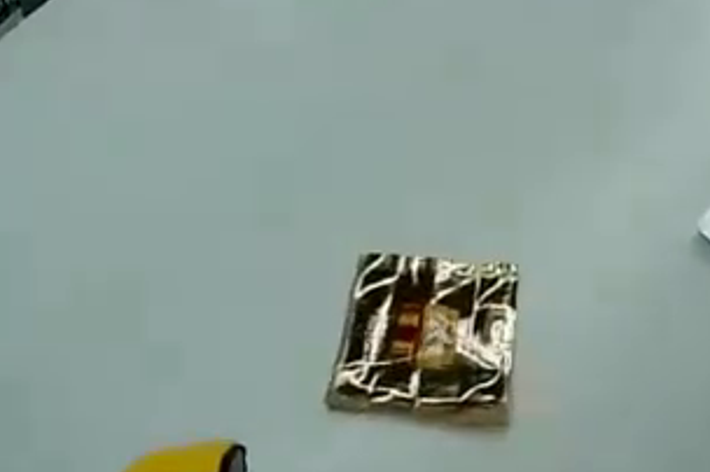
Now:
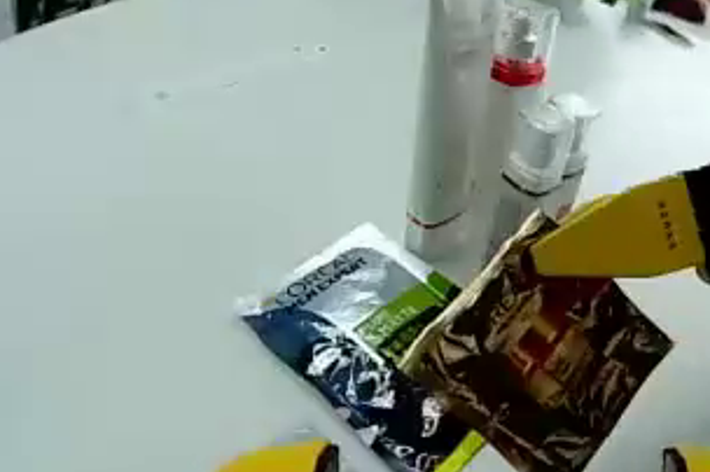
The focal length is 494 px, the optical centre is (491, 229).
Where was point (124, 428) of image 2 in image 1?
[600, 450]
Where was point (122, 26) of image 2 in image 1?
out of view
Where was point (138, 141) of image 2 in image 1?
[403, 5]
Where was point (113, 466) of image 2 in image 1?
out of view
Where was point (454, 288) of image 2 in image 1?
out of view
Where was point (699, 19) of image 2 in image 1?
out of view
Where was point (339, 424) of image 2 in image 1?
out of view
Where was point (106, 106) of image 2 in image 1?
out of view
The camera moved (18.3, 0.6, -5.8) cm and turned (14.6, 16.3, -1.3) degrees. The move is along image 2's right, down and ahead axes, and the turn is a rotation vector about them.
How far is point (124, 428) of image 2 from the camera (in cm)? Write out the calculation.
Match in image 1: (600, 450)
Lens distortion: too large to triangulate
Estimated depth ~ 18.7 cm
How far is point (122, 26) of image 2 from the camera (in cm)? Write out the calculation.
Match in image 1: out of view, so can't triangulate
Estimated depth ~ 60.0 cm
